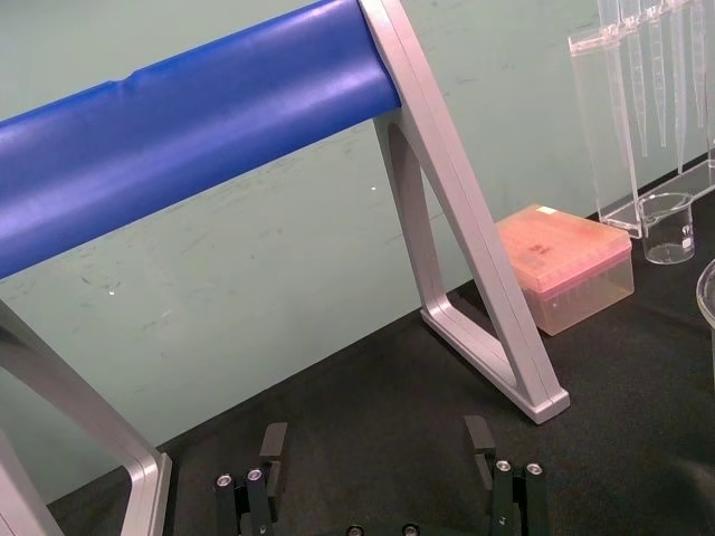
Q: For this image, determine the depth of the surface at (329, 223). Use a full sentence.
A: The z-distance from the camera to the surface at (329, 223) is 62.5 cm.
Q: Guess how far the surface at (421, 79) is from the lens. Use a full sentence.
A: The surface at (421, 79) has a depth from the camera of 20.4 cm.
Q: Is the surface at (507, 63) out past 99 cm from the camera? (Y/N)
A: N
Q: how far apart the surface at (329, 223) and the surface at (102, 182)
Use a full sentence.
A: Measured point to point, the surface at (329, 223) and the surface at (102, 182) are 43.6 cm apart.
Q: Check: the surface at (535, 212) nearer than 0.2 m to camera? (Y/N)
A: N
